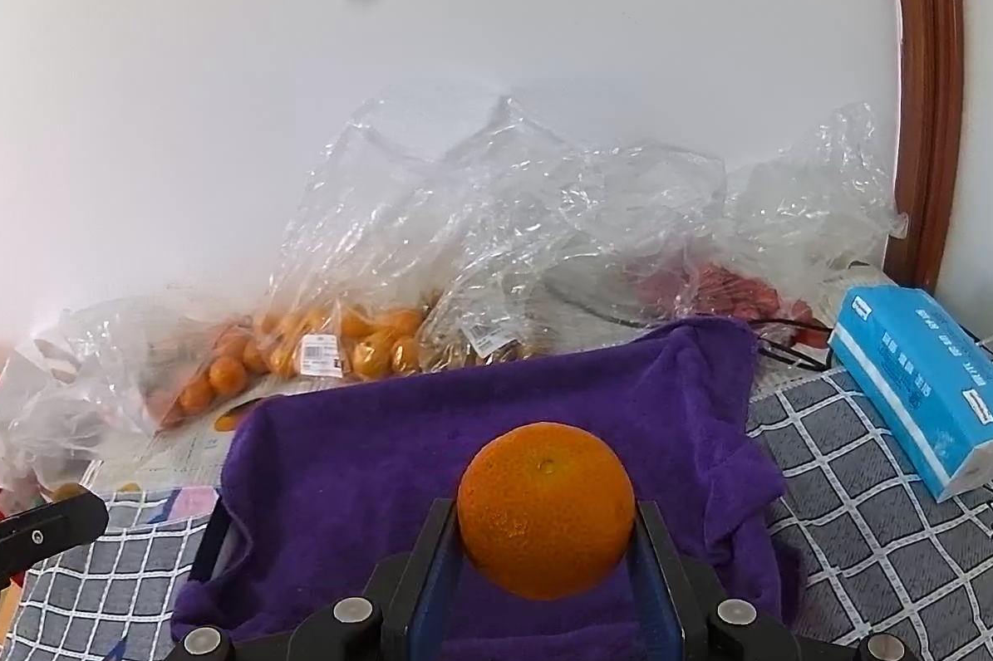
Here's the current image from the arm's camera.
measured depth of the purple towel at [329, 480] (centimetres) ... 34
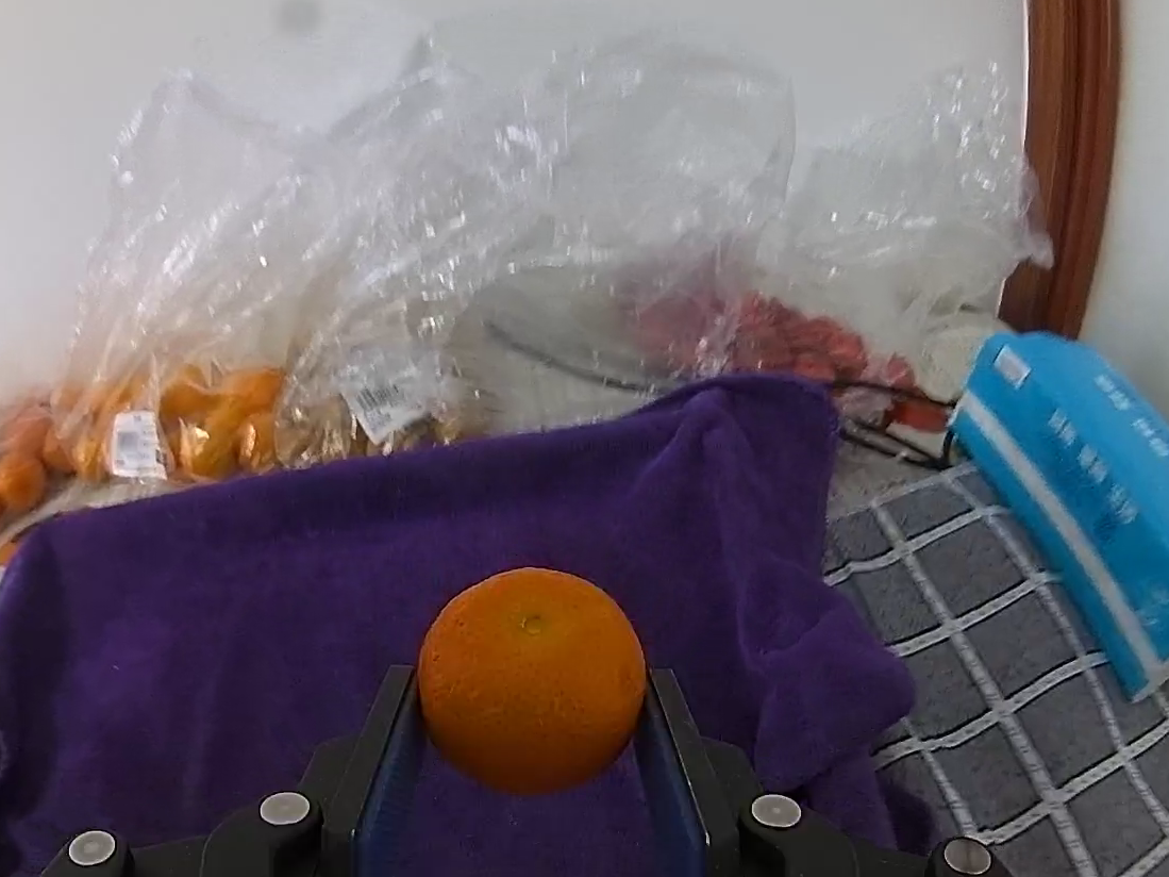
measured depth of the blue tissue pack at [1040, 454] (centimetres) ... 20
